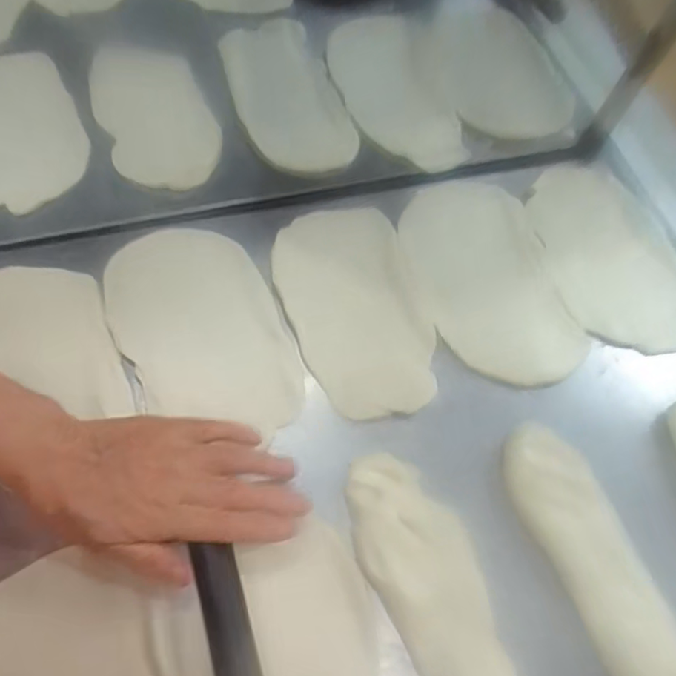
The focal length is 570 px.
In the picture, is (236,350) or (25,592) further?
(236,350)

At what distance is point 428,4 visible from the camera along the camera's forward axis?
80.7 cm

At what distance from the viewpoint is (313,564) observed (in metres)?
0.363

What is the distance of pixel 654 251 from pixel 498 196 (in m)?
0.131

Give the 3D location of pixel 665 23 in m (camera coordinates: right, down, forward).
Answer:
(0.244, -0.236, 0.479)

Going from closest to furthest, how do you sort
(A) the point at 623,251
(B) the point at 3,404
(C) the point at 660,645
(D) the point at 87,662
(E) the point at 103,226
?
(B) the point at 3,404
(D) the point at 87,662
(C) the point at 660,645
(E) the point at 103,226
(A) the point at 623,251

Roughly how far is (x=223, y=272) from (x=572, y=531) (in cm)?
30.5

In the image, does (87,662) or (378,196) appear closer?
(87,662)

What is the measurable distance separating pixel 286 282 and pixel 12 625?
11.91 inches

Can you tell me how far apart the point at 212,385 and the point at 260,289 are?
8.8 cm

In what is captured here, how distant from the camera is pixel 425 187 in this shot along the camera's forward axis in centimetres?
53.2

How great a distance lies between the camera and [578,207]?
519mm

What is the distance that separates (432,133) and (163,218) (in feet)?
0.831

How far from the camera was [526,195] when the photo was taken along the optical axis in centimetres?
53.6

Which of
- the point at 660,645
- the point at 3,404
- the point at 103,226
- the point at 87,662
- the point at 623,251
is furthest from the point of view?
the point at 623,251

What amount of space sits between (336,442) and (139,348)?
6.17 inches

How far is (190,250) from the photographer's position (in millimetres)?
446

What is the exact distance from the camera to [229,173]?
50.2 cm

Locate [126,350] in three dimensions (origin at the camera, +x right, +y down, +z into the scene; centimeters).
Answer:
(-15.3, 0.9, 39.8)

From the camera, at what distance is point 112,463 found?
31.0cm

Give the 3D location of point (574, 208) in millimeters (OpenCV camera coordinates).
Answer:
(198, -108, 520)

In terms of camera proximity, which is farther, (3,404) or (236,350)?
(236,350)

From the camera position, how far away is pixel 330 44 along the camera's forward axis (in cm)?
60.3
